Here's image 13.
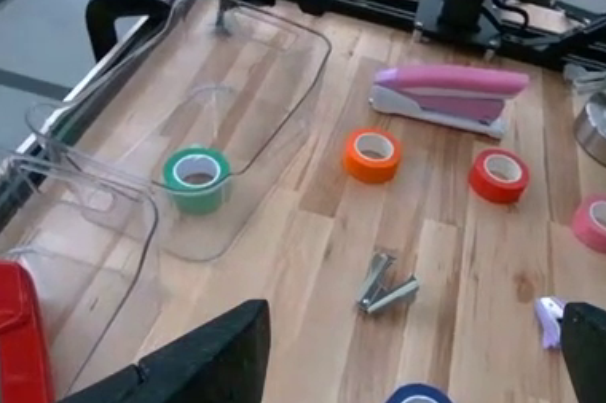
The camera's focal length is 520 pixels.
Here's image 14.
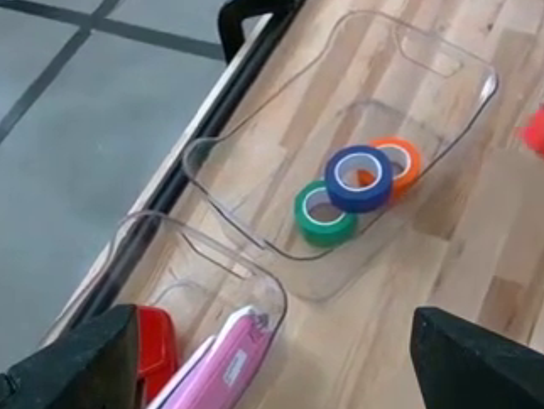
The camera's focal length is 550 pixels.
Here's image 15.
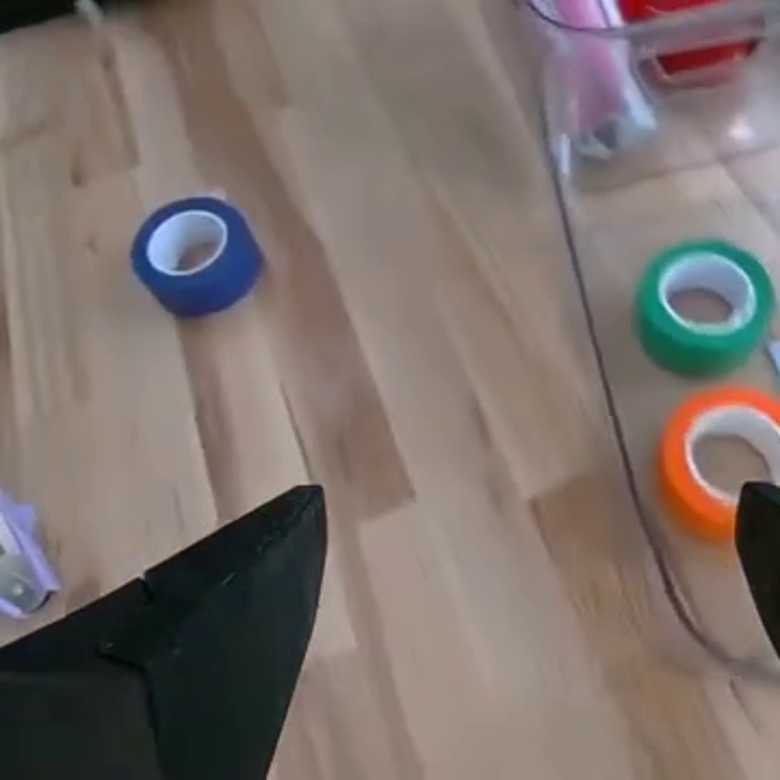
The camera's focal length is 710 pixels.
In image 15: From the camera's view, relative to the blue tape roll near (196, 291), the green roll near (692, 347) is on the right.
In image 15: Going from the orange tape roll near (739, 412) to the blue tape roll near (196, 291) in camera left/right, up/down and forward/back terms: 25.3 cm to the left, 6.0 cm up and 6.0 cm forward.
